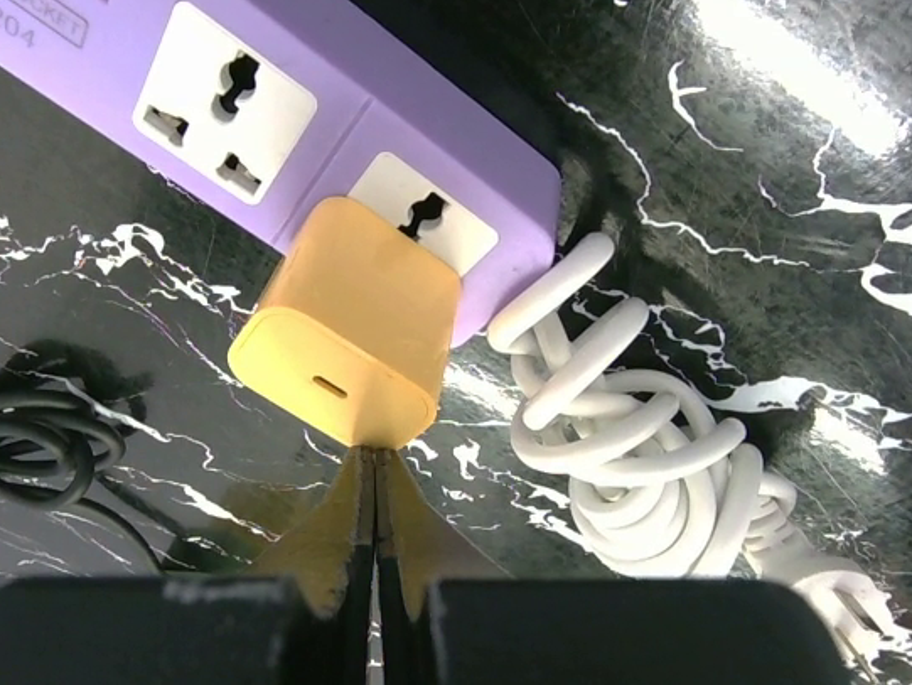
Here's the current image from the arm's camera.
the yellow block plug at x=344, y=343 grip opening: 39mm
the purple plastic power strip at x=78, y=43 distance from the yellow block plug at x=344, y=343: 88mm
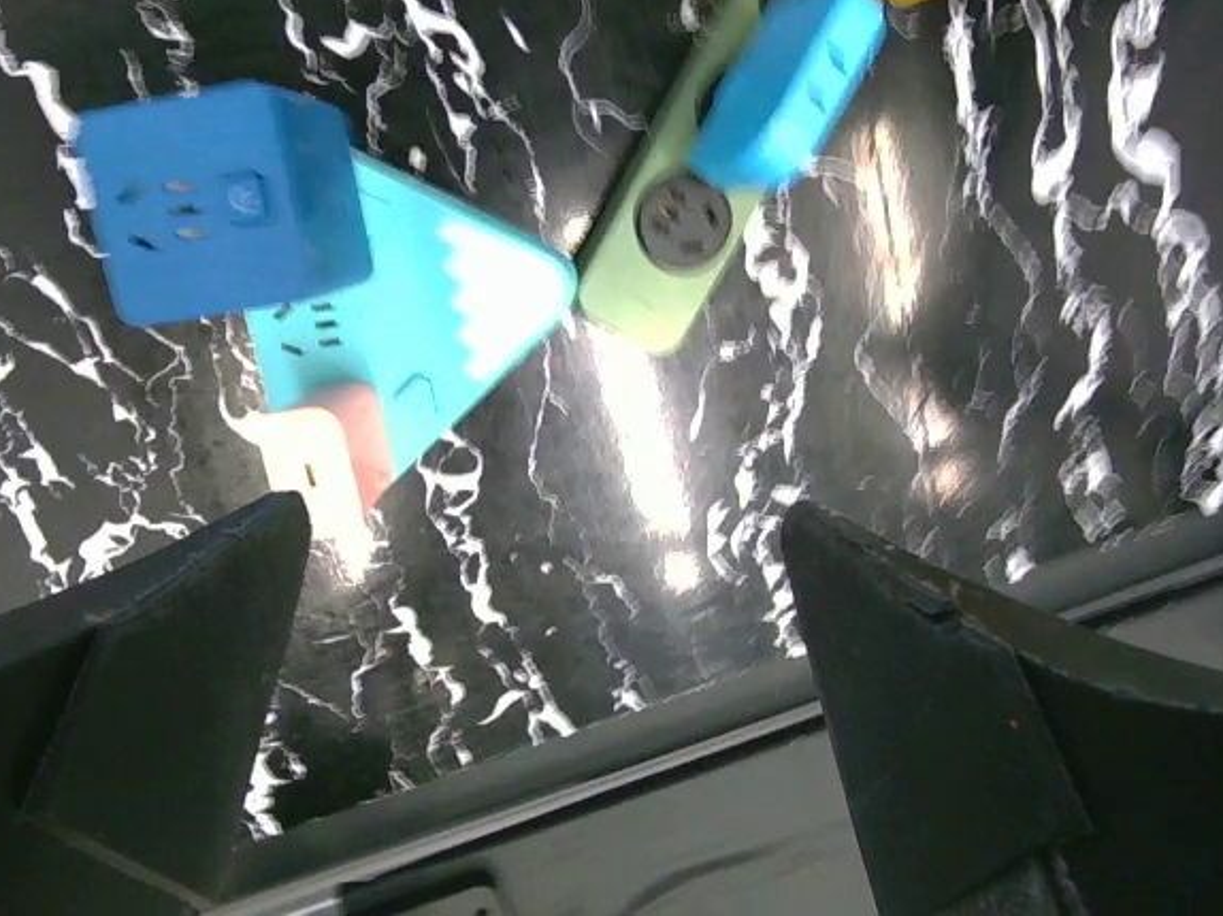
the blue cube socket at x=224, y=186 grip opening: 78mm
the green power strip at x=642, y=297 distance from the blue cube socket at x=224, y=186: 150mm
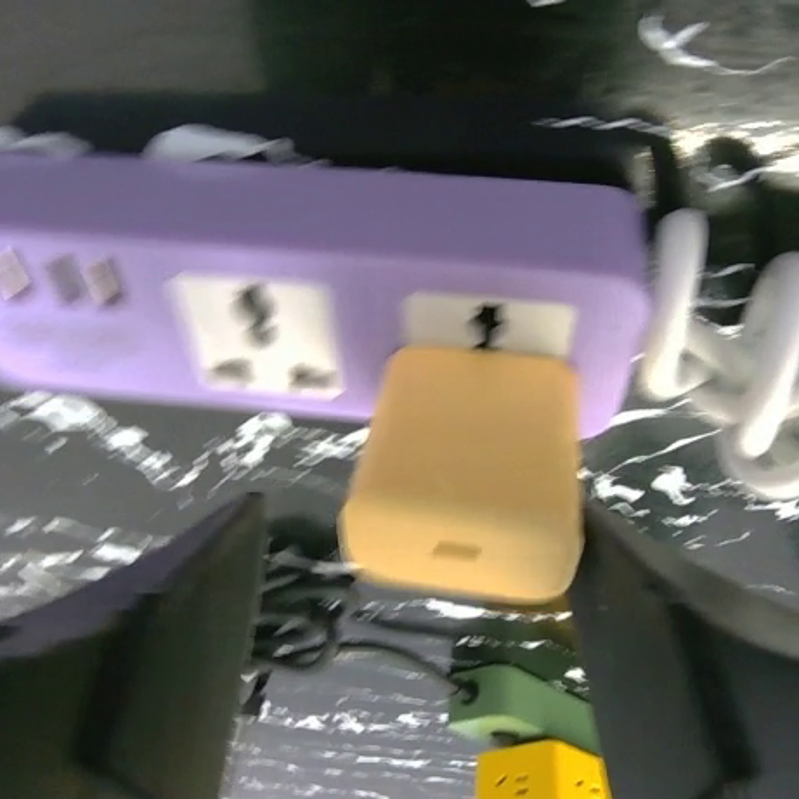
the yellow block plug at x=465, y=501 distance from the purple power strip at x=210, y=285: 71mm
